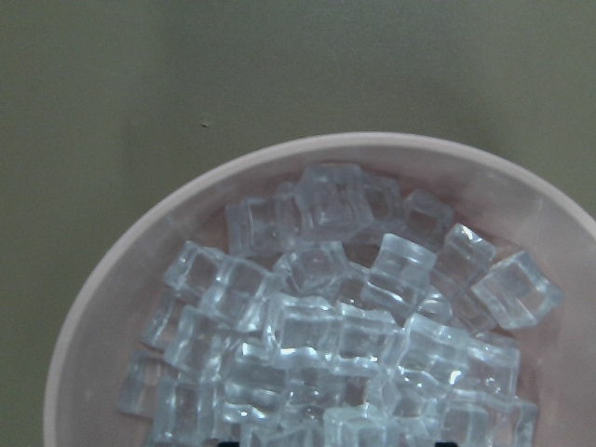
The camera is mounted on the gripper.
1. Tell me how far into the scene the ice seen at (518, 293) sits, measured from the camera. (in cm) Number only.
17
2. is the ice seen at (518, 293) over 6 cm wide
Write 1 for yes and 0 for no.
0
